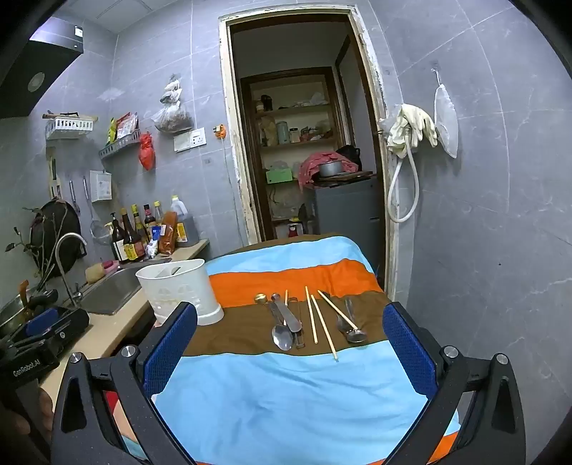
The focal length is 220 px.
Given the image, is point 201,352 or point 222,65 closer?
point 201,352

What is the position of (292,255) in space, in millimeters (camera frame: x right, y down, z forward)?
(16, 43, 679)

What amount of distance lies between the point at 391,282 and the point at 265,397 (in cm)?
111.1

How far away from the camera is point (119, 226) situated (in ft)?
2.828

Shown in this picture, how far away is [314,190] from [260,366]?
1.204 metres

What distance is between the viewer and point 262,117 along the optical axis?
2.010 metres

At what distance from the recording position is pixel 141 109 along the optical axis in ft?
2.735

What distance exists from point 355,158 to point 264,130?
96.3cm

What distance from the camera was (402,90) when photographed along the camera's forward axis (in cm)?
77.8

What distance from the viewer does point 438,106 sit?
529 millimetres

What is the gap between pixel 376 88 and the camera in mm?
822

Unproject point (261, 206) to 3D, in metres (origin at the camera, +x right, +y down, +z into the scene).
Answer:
(-0.265, -0.359, 2.228)

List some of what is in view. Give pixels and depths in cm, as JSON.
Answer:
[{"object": "fork", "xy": [341, 323], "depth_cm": 35.8}, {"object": "white slotted utensil holder", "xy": [181, 288], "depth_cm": 39.0}, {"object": "open doorway", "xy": [304, 161], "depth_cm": 204.9}, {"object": "knife", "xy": [288, 315], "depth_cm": 40.3}]

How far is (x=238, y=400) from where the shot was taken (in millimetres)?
233

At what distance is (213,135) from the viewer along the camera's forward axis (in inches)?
35.70

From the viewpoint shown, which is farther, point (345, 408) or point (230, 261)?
point (230, 261)

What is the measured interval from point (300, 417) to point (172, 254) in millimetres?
903
